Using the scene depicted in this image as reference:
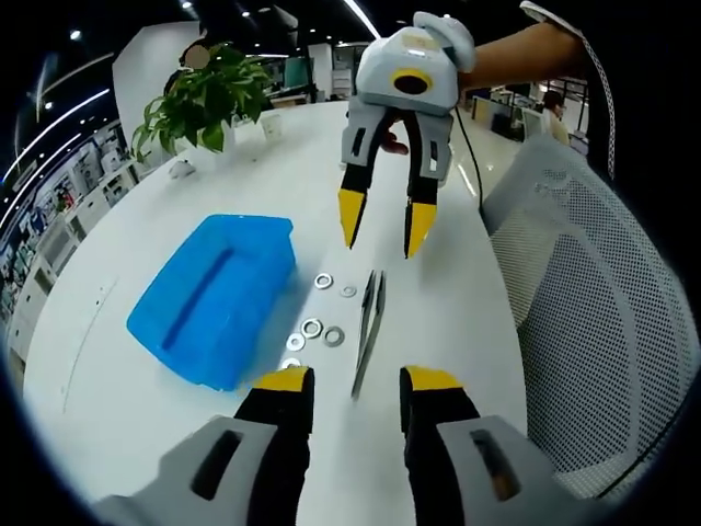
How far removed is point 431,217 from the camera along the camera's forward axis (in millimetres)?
176

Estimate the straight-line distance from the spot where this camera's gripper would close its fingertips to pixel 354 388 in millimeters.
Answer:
52

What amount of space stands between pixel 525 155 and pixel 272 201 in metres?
0.386

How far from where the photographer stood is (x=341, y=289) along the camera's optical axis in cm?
22.0

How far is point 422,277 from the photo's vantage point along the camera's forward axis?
0.226 m

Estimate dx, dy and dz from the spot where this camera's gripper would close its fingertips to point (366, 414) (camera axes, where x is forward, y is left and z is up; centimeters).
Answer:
(2.5, -0.5, -4.8)

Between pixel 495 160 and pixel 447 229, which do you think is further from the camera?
pixel 495 160

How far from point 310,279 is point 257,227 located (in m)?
0.078

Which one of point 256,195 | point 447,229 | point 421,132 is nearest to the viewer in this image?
point 421,132

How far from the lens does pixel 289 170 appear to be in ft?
1.406

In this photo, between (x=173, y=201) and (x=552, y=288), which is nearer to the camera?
(x=552, y=288)

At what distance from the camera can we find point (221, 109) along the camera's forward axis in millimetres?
378

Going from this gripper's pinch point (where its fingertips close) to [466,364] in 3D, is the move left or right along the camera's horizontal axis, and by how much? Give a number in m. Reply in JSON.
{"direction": "right", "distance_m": 0.087}

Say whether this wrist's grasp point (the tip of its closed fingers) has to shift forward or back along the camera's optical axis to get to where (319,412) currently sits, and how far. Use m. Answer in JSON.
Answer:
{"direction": "forward", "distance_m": 0.026}

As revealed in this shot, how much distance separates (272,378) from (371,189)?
322 mm

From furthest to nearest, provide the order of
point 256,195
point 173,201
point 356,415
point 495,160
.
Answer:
point 495,160
point 173,201
point 256,195
point 356,415

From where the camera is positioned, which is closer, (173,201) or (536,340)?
(536,340)

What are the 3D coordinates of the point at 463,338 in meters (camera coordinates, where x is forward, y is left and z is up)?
(0.177, -0.094, -0.063)

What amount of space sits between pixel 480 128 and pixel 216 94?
503.4cm

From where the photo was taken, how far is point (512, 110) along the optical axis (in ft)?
9.990

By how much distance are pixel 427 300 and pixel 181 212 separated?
467 millimetres

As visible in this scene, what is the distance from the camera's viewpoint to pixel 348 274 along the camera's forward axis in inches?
9.19

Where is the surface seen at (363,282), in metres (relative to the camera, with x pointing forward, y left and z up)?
(0.226, -0.008, -0.017)

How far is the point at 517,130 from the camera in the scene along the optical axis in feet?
10.527

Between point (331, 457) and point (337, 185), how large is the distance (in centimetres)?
36.2

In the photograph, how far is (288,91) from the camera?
1254 millimetres

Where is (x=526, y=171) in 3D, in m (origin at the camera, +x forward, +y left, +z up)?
(0.229, -0.231, 0.126)
